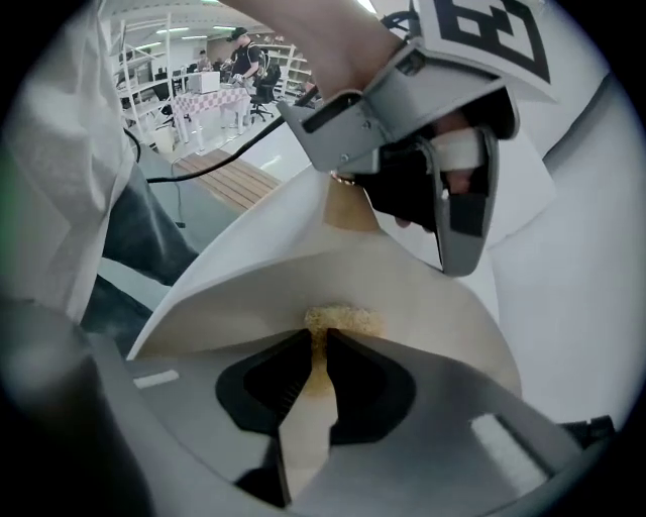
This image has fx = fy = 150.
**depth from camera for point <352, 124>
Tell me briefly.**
In this image, the depth of point <352, 124> is roughly 0.065 m.

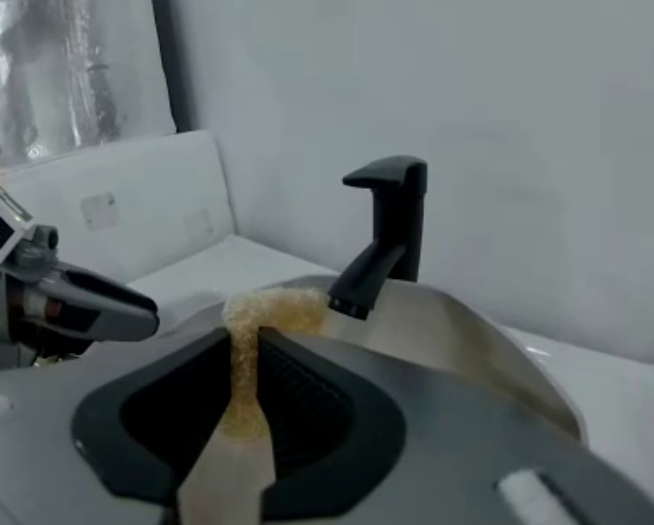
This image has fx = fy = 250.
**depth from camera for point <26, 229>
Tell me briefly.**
In this image, the depth of point <26, 229> is roughly 0.087 m.

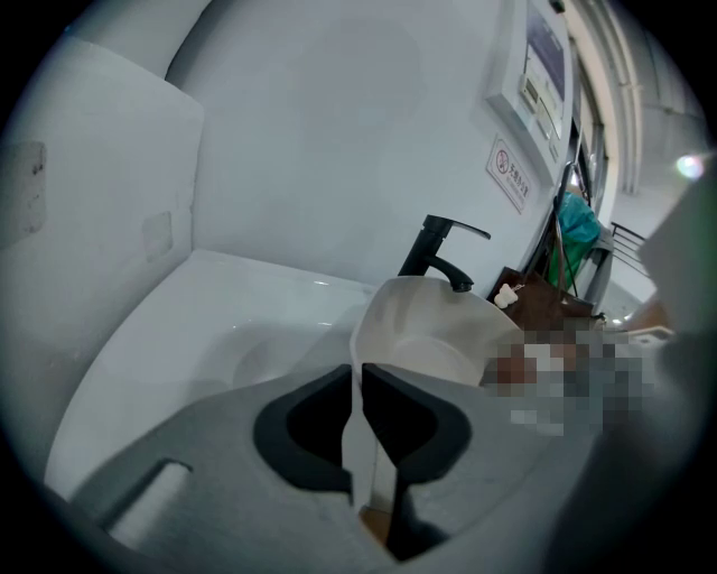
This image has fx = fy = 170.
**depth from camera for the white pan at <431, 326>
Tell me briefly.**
In this image, the depth of the white pan at <431, 326> is roughly 0.268 m.

